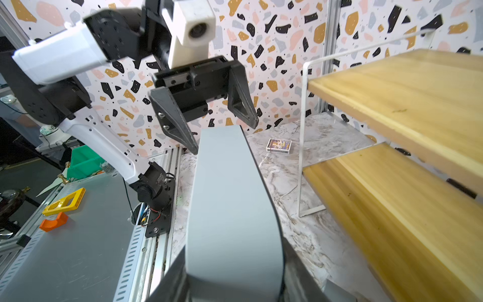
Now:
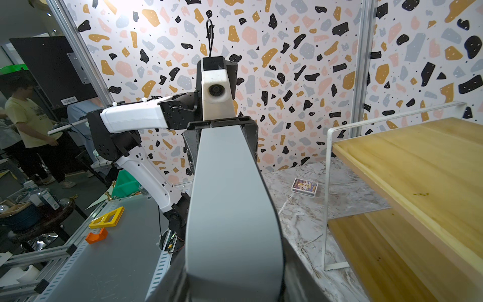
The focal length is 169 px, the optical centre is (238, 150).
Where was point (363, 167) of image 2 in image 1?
[340, 96]
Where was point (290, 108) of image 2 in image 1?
[262, 65]
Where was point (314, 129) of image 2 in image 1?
[286, 88]
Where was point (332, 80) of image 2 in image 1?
[304, 33]
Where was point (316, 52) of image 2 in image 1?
[287, 0]
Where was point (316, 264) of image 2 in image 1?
[291, 213]
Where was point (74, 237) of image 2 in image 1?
[25, 227]
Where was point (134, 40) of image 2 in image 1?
out of view
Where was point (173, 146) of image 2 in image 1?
[135, 115]
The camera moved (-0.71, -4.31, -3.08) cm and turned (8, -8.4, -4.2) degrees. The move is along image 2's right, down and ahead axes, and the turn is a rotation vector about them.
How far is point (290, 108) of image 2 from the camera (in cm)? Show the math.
Same point in image 1: (262, 65)
Lens distortion: small, but non-square pixels can throw off triangulation
Depth ~ 75.4 cm
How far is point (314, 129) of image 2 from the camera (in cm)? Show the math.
Same point in image 1: (286, 88)
Lens distortion: small, but non-square pixels can throw off triangulation
Depth ~ 79.8 cm
